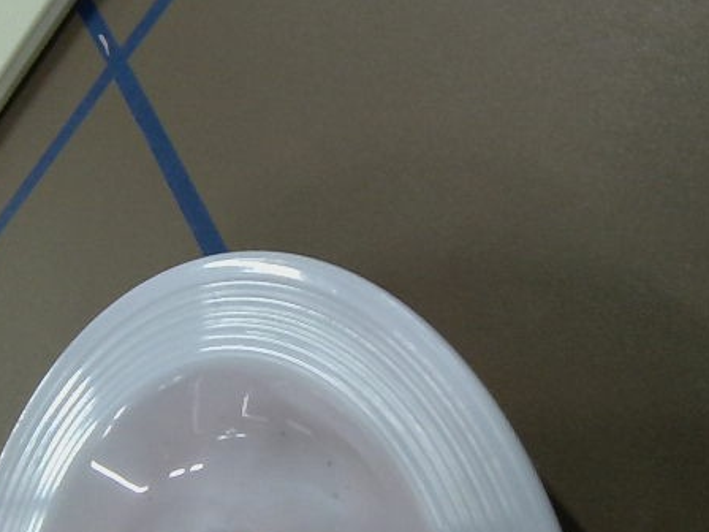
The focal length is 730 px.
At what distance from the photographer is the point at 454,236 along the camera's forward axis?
21.0 centimetres

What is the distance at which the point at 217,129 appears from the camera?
0.945ft

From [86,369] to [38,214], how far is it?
0.142m

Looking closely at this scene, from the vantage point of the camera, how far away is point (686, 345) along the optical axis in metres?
0.164

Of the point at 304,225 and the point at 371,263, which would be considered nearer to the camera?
the point at 371,263

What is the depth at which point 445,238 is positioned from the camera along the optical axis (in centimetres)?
21.2

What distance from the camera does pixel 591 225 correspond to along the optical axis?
186mm

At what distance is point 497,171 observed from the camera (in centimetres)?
20.7

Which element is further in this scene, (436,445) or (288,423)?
(288,423)

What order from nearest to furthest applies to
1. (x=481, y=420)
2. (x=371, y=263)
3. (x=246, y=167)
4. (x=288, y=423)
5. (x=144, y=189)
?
(x=481, y=420), (x=288, y=423), (x=371, y=263), (x=246, y=167), (x=144, y=189)

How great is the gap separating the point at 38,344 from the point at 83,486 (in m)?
0.109

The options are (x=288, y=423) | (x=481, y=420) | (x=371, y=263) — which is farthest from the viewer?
(x=371, y=263)

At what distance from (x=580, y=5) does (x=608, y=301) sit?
0.085m

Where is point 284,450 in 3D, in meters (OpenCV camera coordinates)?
(-0.020, 0.053, 0.210)

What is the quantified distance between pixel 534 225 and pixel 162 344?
11.4 cm

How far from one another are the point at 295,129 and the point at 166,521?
13.7 cm

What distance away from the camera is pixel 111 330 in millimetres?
235

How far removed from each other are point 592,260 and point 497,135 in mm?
49

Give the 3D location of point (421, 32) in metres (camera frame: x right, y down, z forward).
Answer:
(0.022, -0.075, 0.237)

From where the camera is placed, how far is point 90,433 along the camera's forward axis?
238mm

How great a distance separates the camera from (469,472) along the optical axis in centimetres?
14.8

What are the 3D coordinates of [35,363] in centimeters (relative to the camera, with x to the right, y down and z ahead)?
(-13.7, 4.2, 32.7)

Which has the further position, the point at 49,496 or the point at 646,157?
the point at 49,496
